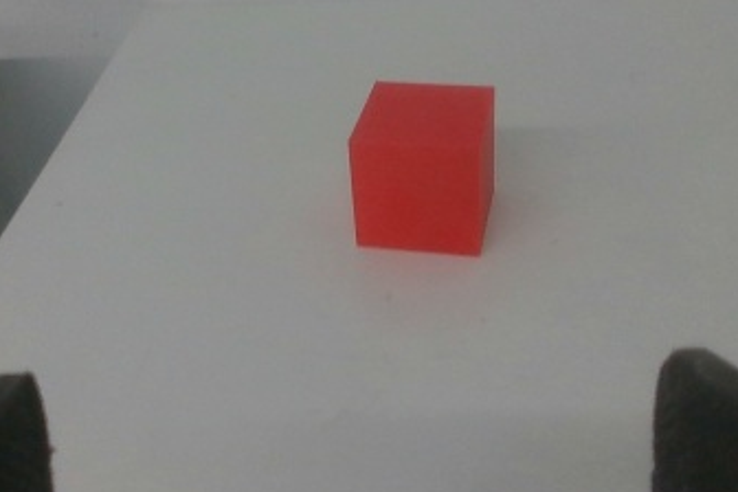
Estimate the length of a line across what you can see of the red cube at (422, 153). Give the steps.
Physical size: about 6.8 cm
Edges: (418, 252), (425, 85)
Size in pixels = sqrt((425 - 418)^2 + (252 - 85)^2) = 167 px
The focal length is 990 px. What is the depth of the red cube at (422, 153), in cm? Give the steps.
Depth = focal length * physical size / size in pixels = 990 * 6.8 / 167 = 40.3 cm
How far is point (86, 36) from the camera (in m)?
0.662
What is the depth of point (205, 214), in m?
0.442
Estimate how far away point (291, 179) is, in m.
0.462
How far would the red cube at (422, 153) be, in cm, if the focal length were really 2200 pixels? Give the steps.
Depth = focal length * physical size / size in pixels = 2200 * 6.8 / 167 = 89.6 cm
